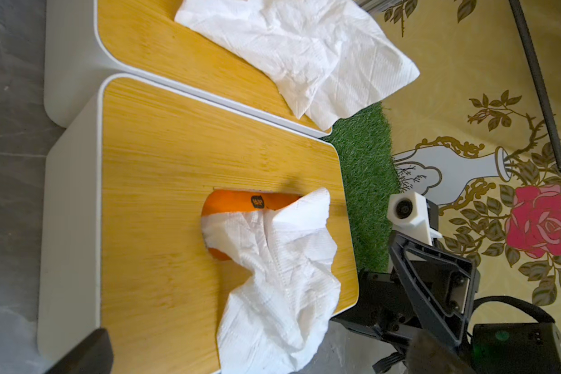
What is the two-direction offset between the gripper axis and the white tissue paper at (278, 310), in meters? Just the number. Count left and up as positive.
[-0.012, -0.039]
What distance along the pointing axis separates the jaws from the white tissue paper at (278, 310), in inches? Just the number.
1.8
